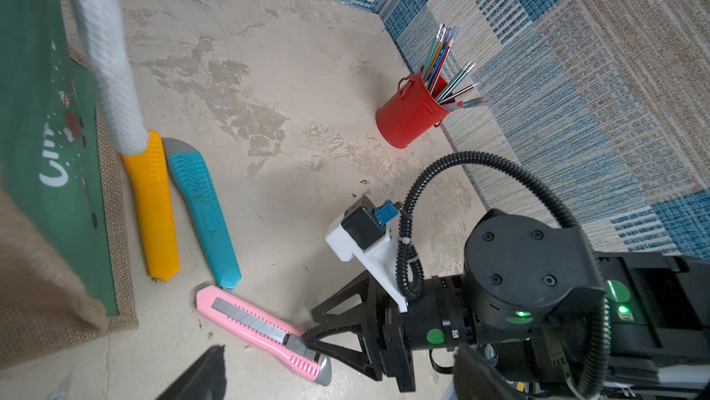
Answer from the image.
Lining my fingers up with the blue knife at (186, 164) takes a sideways move of 16.1 cm left.
Moving straight along its axis, the tool tip reaches the level of the blue knife after 20.3 cm.
